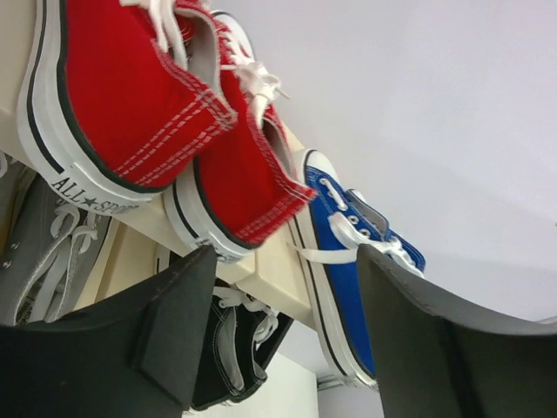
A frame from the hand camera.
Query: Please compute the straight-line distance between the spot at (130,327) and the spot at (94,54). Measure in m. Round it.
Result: 0.11m
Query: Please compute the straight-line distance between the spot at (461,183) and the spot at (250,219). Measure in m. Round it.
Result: 0.47m
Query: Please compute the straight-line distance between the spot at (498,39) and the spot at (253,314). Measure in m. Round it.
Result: 0.44m
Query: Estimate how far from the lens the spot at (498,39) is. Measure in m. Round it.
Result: 0.38m
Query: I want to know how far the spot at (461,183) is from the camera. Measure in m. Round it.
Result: 0.52m
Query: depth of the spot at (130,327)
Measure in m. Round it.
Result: 0.07m
